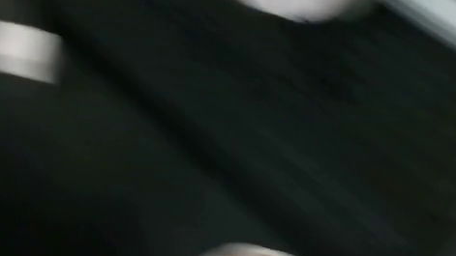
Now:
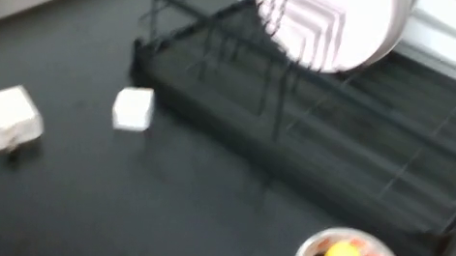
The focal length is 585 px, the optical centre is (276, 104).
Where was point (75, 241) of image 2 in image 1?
out of view
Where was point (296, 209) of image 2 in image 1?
[208, 211]
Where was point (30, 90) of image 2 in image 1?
out of view
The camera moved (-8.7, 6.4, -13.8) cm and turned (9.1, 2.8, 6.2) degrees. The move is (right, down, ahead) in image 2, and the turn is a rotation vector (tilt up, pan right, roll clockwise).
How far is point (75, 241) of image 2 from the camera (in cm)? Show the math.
Match in image 1: out of view, so can't triangulate
Depth by eye ≈ 52.9 cm
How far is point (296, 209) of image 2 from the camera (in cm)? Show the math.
Match in image 1: (208, 211)
Lens distortion: small
With the camera's turn undone = (208, 211) rotated by (-9.1, -2.8, -6.2) degrees = (193, 320)
Shift in y = 320 - 209 = 111 px
Pixels from centre = 320 - 104 = 216 px
Depth = (focal length × move down - pixels from centre × move ahead) / shift = (585 × 6.4 - 216 × (-13.8)) / 111 = (3744 - (-2980.8)) / 111 = 6724.8 / 111 = 60.6 cm
